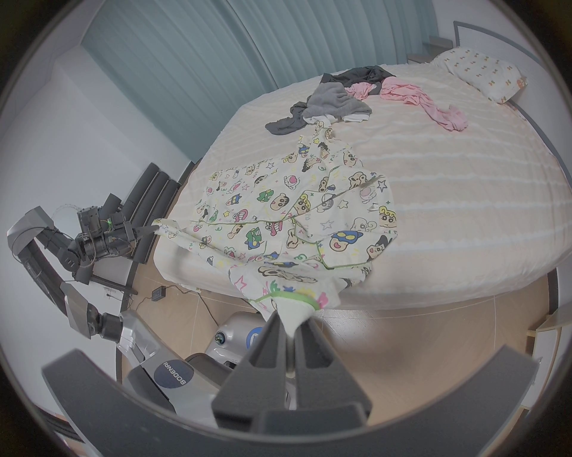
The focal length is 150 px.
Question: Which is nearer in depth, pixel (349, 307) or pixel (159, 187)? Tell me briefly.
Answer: pixel (349, 307)

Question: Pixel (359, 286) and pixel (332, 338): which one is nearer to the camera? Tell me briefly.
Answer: Pretty sure it's pixel (359, 286).

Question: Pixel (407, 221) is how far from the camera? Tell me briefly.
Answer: Its depth is about 9.0 inches.

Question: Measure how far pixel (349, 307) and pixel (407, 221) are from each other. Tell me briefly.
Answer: Around 7.5 inches, point to point.

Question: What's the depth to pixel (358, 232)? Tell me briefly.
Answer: That's 9.5 inches.

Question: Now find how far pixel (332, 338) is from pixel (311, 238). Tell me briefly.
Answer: Estimated: 20.3 inches.

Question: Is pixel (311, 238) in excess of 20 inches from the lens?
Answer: no

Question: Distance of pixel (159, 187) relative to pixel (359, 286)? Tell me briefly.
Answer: I get 92.1 inches.

